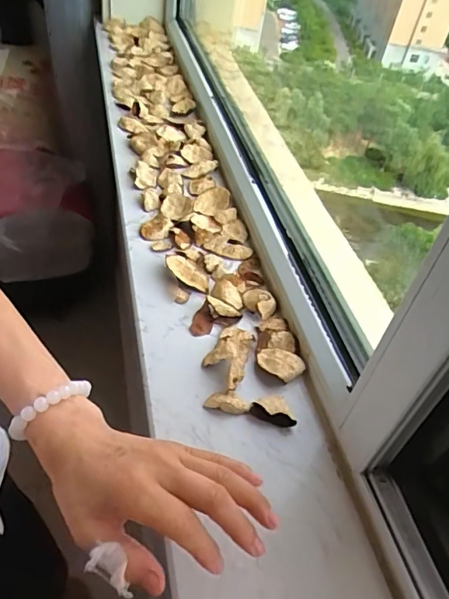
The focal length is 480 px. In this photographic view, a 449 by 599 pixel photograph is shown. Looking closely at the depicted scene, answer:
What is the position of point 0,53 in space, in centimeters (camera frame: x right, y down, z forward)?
(-67.5, -74.1, 144.2)

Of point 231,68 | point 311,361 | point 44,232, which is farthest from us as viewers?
point 44,232

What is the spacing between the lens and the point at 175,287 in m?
0.527

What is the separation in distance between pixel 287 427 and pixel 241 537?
5.65 inches

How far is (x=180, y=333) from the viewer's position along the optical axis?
0.490m

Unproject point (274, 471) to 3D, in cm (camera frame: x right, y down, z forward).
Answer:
(4.2, 14.3, 39.7)

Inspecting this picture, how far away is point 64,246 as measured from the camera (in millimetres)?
1344

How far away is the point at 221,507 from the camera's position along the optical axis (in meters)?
0.290

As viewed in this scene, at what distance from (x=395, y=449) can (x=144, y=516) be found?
0.668 ft

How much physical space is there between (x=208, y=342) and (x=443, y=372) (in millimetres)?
237

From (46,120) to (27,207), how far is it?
0.332 m

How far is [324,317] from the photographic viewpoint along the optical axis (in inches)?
18.93

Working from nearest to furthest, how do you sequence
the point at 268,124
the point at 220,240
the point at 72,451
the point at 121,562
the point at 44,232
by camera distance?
the point at 121,562, the point at 72,451, the point at 220,240, the point at 268,124, the point at 44,232

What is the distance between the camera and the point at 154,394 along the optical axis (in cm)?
43.6

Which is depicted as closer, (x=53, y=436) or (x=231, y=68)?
(x=53, y=436)

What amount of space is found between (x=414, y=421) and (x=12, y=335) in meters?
0.306

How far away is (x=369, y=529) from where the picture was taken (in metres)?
0.371

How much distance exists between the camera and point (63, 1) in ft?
3.659

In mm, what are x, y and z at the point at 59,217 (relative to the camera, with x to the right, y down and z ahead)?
(-461, -229, 1335)

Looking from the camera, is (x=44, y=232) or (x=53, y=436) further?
(x=44, y=232)

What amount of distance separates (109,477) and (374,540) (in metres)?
0.213

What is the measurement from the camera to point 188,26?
105.7 cm

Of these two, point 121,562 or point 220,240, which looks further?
point 220,240
